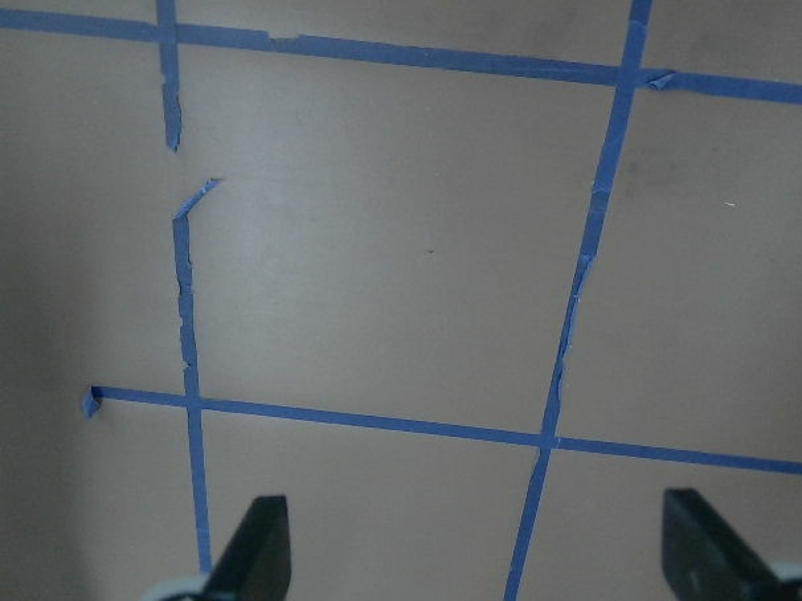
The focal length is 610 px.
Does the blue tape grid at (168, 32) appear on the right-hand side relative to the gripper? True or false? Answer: False
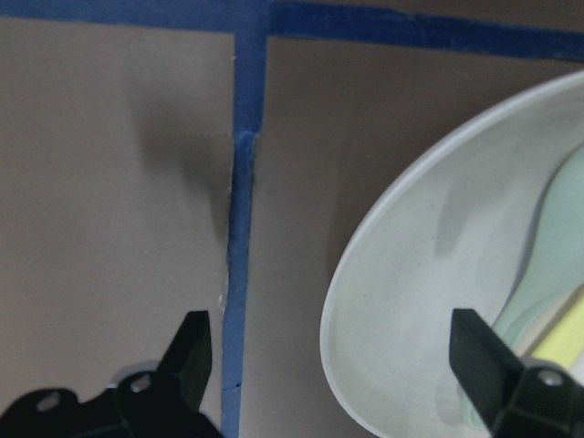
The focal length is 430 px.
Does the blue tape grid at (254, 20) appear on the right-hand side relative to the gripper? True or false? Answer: False
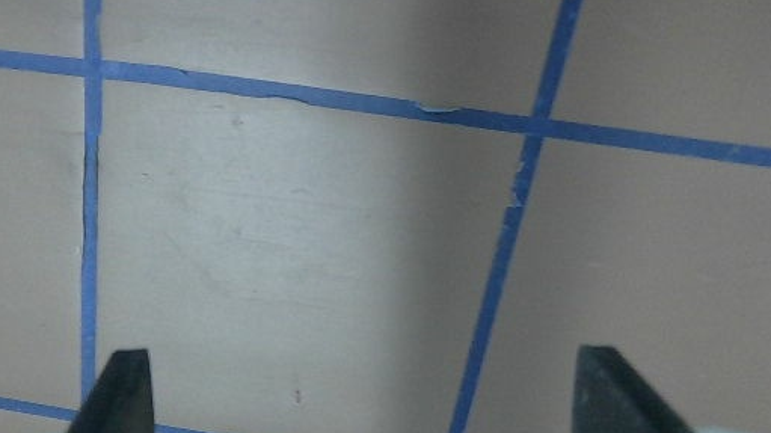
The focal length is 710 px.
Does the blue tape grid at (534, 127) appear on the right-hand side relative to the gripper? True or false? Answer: True
